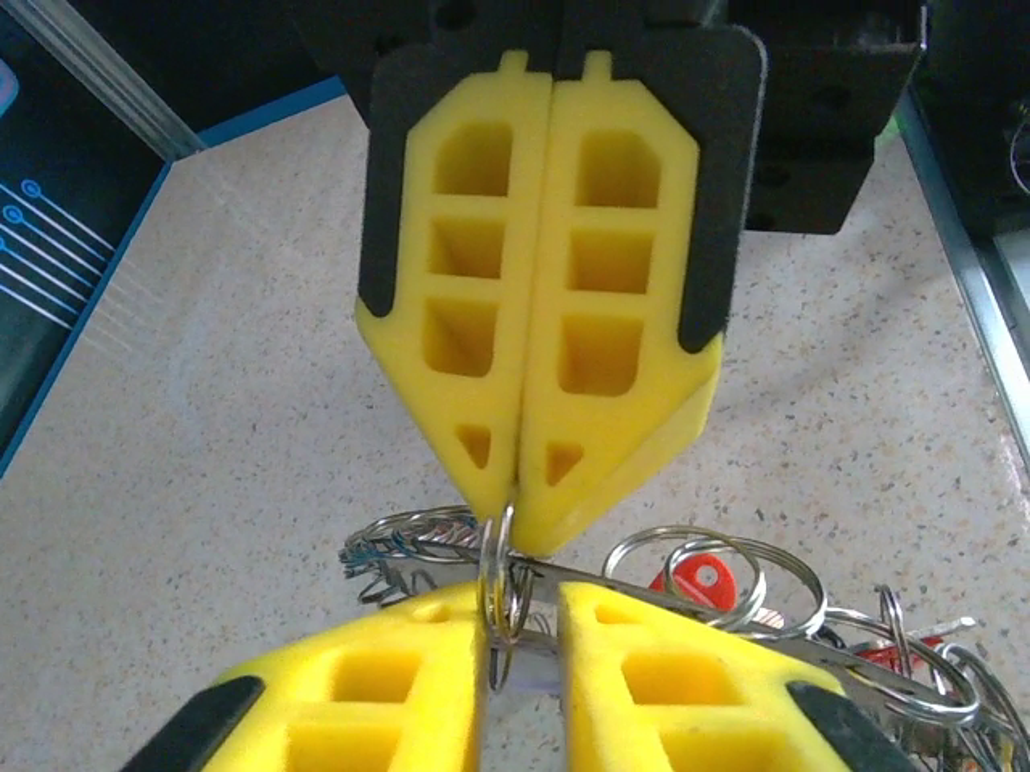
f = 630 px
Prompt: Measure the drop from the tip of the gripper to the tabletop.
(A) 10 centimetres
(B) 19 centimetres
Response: (B)

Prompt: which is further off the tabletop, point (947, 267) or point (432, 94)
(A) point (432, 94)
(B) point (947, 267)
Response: (A)

